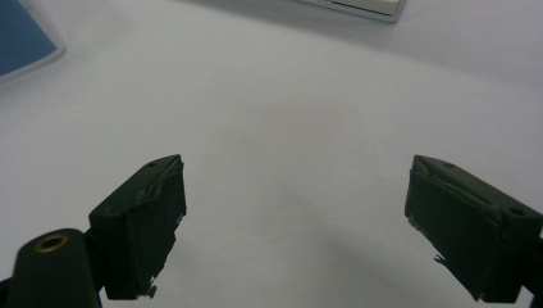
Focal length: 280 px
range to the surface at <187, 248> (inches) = 5.1
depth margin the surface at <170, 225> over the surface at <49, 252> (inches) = 1.0
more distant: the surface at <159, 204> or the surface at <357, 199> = surface at <357, 199>
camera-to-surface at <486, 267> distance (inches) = 2.6
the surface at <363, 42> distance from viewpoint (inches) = 8.1
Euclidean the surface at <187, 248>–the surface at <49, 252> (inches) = 3.0
